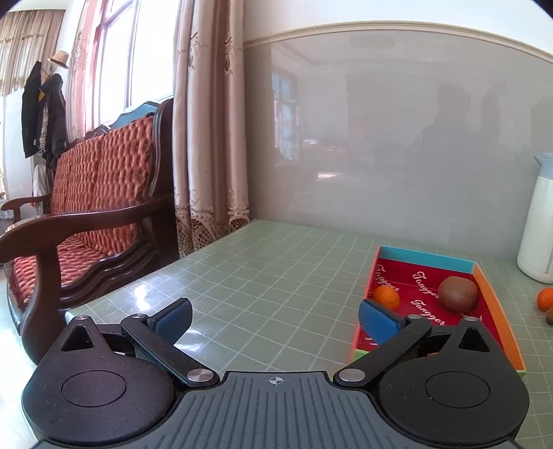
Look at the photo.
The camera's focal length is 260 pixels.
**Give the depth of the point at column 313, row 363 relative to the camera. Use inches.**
It's roughly 9.1 in from the lens.

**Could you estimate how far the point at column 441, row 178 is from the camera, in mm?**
The depth is 486 mm.

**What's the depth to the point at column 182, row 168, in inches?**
24.8 in from the camera.

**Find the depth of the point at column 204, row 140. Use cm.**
Its depth is about 60.8 cm.

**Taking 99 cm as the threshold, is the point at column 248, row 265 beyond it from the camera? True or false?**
false

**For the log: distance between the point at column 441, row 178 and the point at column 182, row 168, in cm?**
Straight line: 63.8 cm.

